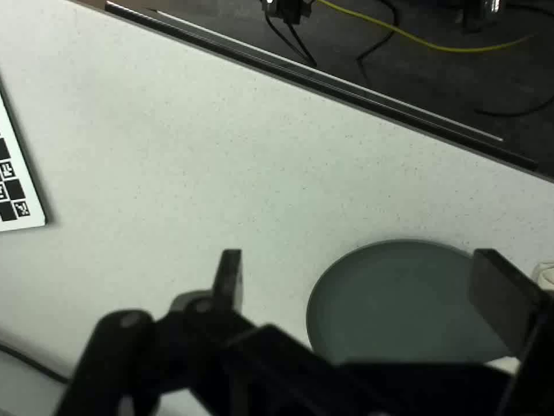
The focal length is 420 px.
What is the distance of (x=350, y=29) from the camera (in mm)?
1228

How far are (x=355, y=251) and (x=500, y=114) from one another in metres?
0.92

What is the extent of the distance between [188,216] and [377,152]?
0.878 feet

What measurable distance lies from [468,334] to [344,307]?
0.522 ft

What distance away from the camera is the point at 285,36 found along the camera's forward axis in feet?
4.13

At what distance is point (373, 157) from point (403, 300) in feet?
0.63

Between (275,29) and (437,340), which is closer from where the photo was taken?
(437,340)

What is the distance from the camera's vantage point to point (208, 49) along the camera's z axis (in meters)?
0.51

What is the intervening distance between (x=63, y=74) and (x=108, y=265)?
0.28 m

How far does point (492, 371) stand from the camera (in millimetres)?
95

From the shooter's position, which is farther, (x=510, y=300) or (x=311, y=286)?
(x=311, y=286)

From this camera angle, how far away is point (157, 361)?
110 millimetres

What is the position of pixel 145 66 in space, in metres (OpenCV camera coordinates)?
(-0.163, -0.175, 0.521)

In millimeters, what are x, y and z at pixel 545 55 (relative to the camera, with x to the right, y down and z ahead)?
(715, -408, 1141)

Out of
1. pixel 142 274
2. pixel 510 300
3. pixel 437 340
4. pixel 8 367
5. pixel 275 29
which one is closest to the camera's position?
pixel 510 300

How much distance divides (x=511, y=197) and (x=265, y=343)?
0.47 metres

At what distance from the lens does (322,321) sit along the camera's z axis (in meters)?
0.58

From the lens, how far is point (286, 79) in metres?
0.50

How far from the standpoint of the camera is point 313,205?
0.54 meters

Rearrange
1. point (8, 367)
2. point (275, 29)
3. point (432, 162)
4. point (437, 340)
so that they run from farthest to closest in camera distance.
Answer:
1. point (275, 29)
2. point (8, 367)
3. point (437, 340)
4. point (432, 162)

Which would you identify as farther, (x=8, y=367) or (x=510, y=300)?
(x=8, y=367)

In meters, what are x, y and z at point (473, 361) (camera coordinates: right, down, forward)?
(0.257, 0.200, 0.556)

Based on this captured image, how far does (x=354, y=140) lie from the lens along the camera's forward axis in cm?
49.4
